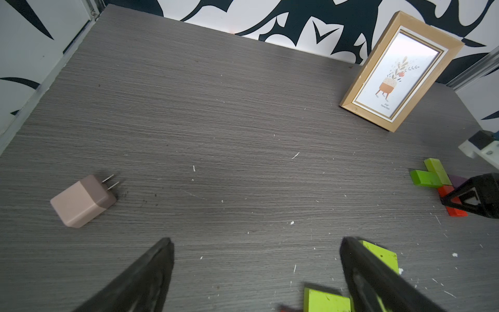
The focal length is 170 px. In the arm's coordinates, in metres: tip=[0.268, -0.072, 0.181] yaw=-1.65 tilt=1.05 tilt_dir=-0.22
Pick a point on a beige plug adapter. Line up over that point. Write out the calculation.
Beige plug adapter: at (84, 200)
Where the gripper would land: (225, 259)
Offset right in the picture ≈ -0.173 m
Offset up in the picture ≈ 0.053 m
Picture right, in the arm's axes = (cos(yaw), sin(yaw)) = (cos(-1.65), sin(-1.65)) = (-0.079, -0.997)
Picture up, in the arm's axes = (-sin(yaw), cos(yaw)) = (0.997, -0.079)
Move = offset right * picture right + offset up * picture up = -0.173 * (-0.079, -0.997) + 0.053 * (0.997, -0.079) = (0.067, 0.168) m
New position = tip + move = (0.268, -0.072) + (0.067, 0.168) = (0.335, 0.096) m
Distance to move = sqrt(0.067^2 + 0.168^2) = 0.181 m
Lined up to begin with (within 0.02 m)? 0.181 >= 0.02, so no
